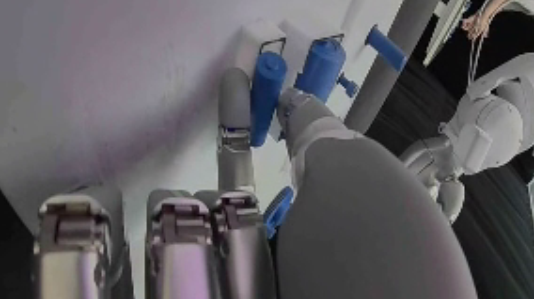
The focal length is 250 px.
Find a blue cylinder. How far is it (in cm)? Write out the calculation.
Pixel: (320, 72)
Endpoints: (306, 60), (339, 75)
Size in the image = √((339 - 306)² + (75 - 60)²) = 36 px
Actual size ≈ 2.2 cm
Depth = focal length · actual size / size in the image = 250 · 2.2 / 36 = 15.3 cm
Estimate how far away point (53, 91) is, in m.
0.063
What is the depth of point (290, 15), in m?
0.138
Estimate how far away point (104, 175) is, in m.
0.101
